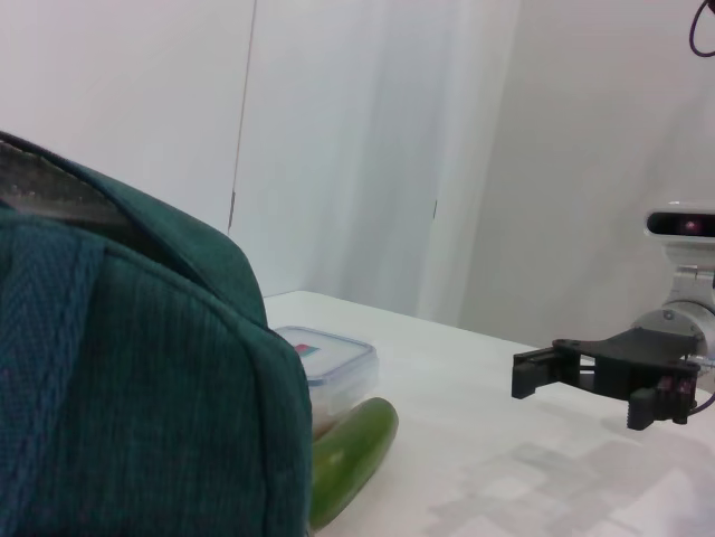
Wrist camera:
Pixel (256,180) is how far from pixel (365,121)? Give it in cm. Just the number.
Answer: 27
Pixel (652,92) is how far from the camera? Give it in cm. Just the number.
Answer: 143
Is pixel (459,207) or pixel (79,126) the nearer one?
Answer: pixel (79,126)
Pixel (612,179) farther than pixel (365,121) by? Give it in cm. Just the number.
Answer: 45
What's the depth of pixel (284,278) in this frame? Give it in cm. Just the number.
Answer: 95
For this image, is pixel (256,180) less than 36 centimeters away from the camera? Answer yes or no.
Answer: No
